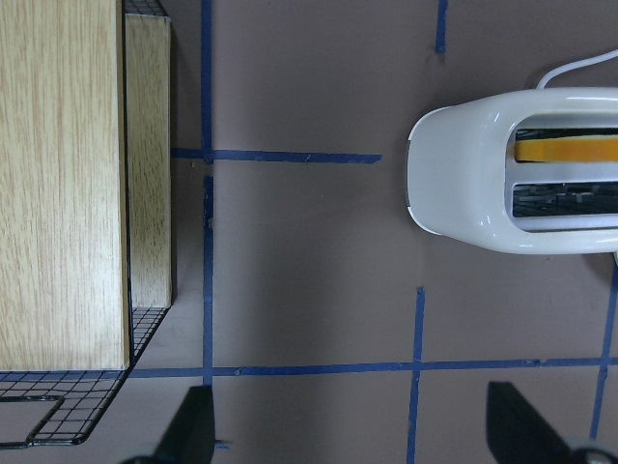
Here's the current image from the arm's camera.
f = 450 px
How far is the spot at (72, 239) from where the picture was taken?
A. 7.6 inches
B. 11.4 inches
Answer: B. 11.4 inches
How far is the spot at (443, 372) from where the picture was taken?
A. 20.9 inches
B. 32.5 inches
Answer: A. 20.9 inches
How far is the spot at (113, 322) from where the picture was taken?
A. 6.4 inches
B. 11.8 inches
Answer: B. 11.8 inches
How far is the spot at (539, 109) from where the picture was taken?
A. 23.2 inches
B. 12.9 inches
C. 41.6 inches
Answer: B. 12.9 inches
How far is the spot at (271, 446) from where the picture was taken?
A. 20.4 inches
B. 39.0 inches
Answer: A. 20.4 inches
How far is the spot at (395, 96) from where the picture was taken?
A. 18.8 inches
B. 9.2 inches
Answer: A. 18.8 inches
